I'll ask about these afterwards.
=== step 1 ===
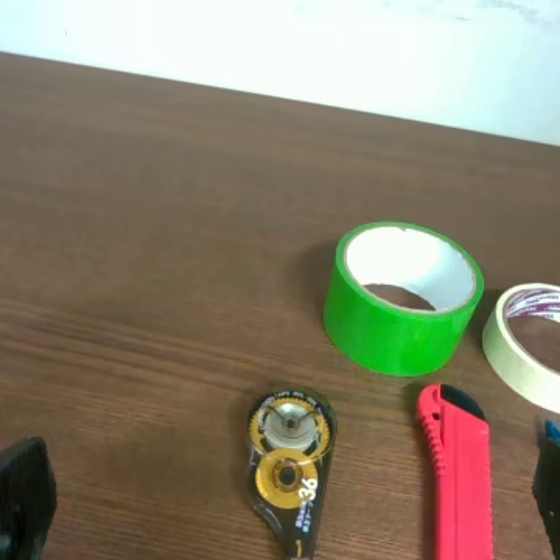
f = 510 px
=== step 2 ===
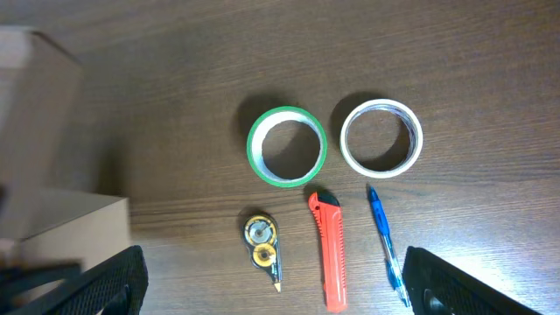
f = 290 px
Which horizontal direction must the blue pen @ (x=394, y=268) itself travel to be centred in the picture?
left
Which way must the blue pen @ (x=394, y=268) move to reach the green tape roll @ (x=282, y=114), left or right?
left
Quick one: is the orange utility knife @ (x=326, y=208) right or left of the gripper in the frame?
right
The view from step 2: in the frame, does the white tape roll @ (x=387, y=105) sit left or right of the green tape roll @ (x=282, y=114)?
right
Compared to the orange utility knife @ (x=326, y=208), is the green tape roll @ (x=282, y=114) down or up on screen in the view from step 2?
up
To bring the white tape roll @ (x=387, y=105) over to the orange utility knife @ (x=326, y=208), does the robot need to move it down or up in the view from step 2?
down
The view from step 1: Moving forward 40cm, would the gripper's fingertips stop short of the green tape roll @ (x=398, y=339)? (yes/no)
no
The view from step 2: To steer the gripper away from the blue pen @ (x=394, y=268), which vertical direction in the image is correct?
up
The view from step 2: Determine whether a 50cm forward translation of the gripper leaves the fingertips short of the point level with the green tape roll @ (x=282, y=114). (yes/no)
no
